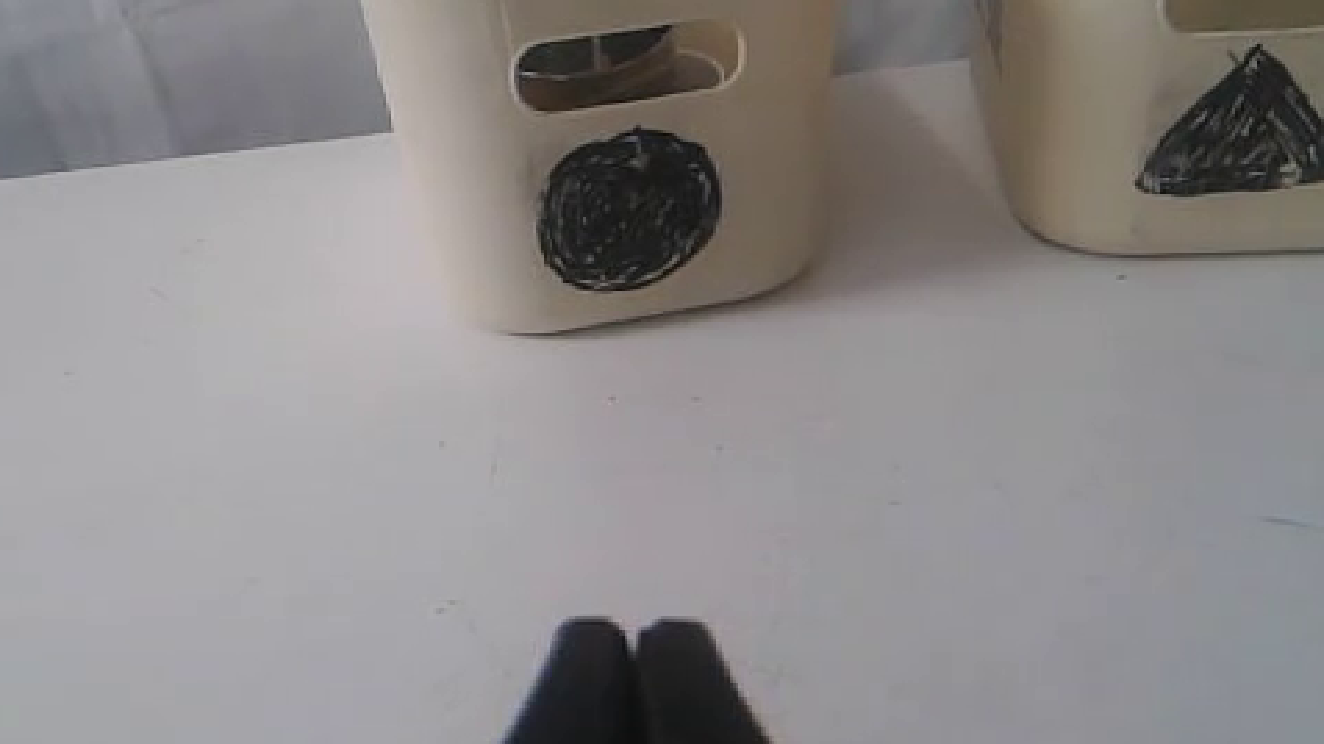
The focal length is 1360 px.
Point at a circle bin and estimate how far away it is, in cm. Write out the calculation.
Pixel: (584, 206)
Edge pixels: (387, 96), (832, 34)
Size in pixels = sqrt((832 - 387)^2 + (96 - 34)^2) = 449 px
Actual size ≈ 15.8 cm
Distance from the camera = focal length * actual size / size in pixels = 1360 * 15.8 / 449 = 47.9 cm
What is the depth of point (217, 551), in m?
0.433
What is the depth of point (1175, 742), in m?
0.333
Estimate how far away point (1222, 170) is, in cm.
49.2
